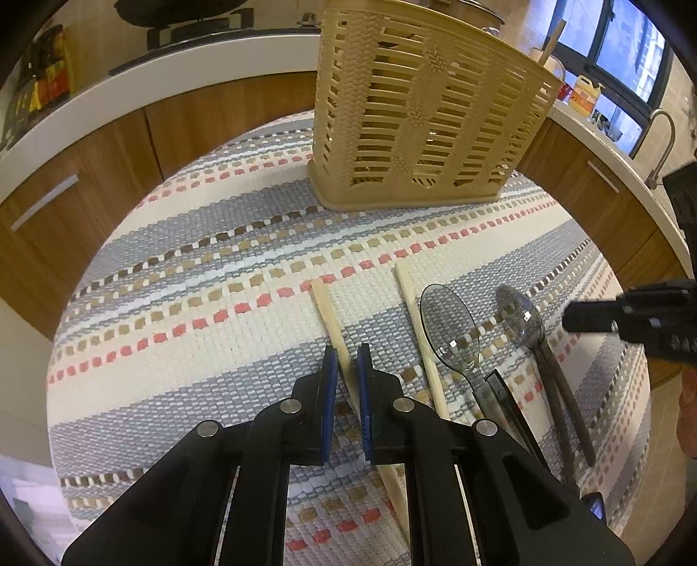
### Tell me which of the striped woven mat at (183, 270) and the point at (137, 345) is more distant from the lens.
The striped woven mat at (183, 270) is more distant.

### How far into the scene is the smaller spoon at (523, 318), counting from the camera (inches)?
Maybe 6.3 in.

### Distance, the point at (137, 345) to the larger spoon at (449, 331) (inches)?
approx 7.2 in

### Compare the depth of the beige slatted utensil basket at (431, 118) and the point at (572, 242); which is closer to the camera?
The beige slatted utensil basket at (431, 118) is nearer the lens.

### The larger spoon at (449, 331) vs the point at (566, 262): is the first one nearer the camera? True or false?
True.

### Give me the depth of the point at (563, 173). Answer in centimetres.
Estimated at 63.3 cm.

